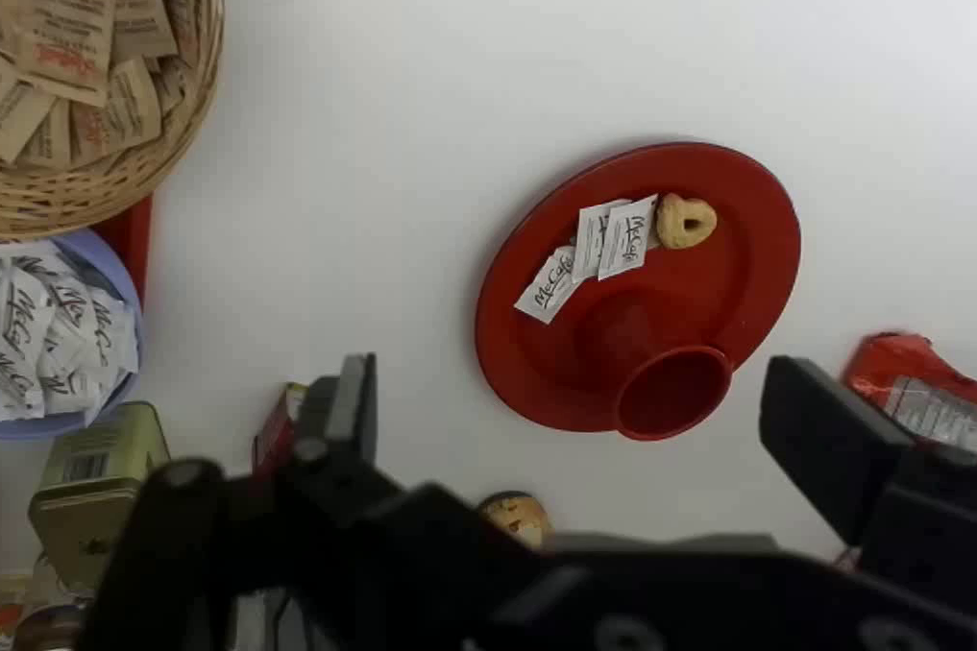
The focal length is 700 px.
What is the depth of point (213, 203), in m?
0.448
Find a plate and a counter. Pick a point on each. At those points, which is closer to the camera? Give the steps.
Plate: at (755, 234), depth ≈ 52.9 cm
Counter: at (337, 152), depth ≈ 44.5 cm
Comparison: 44.5 < 52.9
Answer: counter
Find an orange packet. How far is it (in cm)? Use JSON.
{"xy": [951, 416], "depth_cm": 59.9}
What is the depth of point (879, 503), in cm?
9.8
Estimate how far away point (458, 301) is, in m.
0.521
